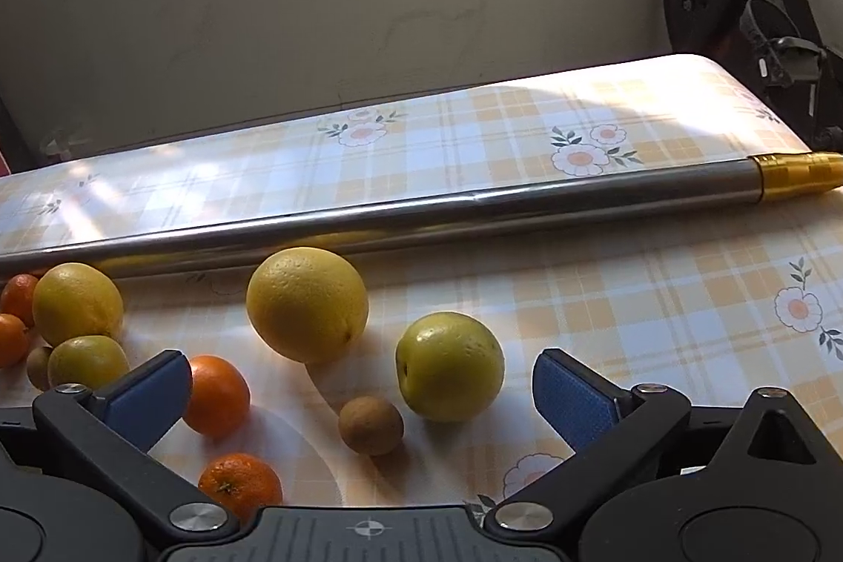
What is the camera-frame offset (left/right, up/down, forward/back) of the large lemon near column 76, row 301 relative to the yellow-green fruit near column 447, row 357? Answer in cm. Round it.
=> 19 centimeters to the left, 1 centimeter up, 7 centimeters forward
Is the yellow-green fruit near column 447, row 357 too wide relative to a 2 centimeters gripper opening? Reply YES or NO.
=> YES
